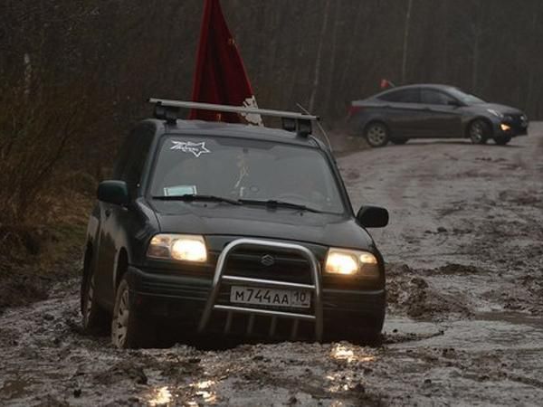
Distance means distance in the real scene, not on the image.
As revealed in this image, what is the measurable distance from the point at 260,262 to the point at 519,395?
3694 mm

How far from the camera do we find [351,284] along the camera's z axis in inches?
697

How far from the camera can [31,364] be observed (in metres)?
15.7

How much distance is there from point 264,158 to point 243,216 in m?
1.87

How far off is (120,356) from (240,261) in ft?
4.99

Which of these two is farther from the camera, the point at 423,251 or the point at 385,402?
the point at 423,251

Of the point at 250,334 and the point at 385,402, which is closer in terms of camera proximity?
the point at 385,402

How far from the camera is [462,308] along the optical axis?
77.1 ft

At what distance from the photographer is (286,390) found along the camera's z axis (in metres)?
13.7

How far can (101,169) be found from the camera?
41.1 m

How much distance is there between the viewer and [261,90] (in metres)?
60.7

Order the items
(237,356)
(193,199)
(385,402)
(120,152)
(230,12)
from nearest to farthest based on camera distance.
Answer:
(385,402) → (237,356) → (193,199) → (120,152) → (230,12)

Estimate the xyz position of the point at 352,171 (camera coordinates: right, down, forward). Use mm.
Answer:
(1572, -624, 55593)

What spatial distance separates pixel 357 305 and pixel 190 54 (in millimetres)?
36251

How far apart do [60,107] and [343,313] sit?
1495cm

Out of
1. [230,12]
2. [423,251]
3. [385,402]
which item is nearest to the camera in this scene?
[385,402]

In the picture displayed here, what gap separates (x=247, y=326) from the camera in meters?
17.3

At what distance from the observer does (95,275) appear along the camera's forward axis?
2095 centimetres

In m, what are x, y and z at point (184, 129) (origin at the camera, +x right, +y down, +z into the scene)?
(-0.62, -0.52, 20.38)

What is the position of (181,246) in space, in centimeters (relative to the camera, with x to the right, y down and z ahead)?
(-55, 26, 1734)

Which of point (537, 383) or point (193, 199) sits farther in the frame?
point (193, 199)

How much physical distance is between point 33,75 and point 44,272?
239 inches

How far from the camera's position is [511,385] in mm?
14414
